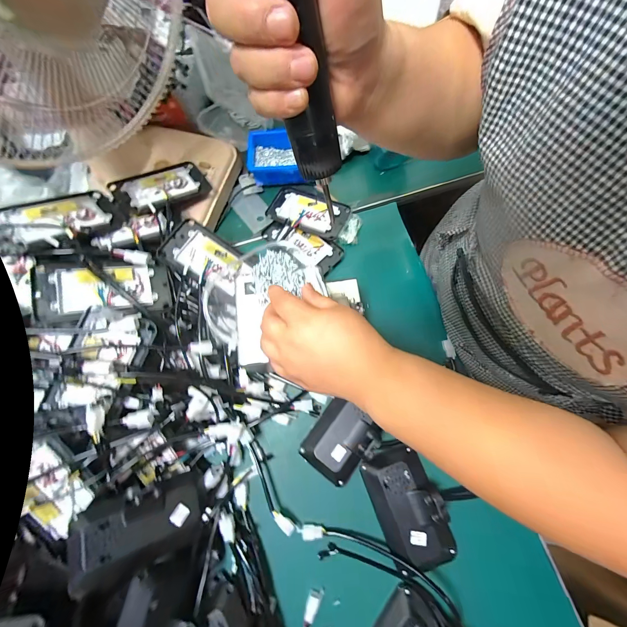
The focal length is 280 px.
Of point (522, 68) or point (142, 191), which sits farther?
point (142, 191)

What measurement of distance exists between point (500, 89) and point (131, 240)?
498 mm

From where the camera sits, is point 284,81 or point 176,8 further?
point 176,8

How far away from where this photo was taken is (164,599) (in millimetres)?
346

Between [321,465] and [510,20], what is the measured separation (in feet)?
1.641

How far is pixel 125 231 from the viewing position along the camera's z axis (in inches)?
17.81

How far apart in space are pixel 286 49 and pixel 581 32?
0.528ft

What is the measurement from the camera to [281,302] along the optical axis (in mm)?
261

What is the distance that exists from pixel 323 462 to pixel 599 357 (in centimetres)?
35.6

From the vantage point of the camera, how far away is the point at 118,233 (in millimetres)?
448

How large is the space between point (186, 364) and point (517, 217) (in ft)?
1.489

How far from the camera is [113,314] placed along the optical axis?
0.385 metres

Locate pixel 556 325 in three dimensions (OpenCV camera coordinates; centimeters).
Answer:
(19.5, 0.9, 22.6)

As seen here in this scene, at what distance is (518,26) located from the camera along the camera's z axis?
165 mm

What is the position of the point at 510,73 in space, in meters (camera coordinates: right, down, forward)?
(0.126, -0.154, 0.181)

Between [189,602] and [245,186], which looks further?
[245,186]

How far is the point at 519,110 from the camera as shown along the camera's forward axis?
0.190m

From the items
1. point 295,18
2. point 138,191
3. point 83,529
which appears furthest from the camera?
point 138,191

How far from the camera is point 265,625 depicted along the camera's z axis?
0.385m

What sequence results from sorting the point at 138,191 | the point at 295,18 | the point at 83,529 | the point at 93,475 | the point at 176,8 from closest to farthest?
the point at 295,18
the point at 83,529
the point at 93,475
the point at 138,191
the point at 176,8

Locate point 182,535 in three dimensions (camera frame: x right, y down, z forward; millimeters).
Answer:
(-175, 297, 377)

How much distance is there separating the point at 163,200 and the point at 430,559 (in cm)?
69.8

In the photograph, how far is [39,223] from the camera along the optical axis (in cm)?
39.4
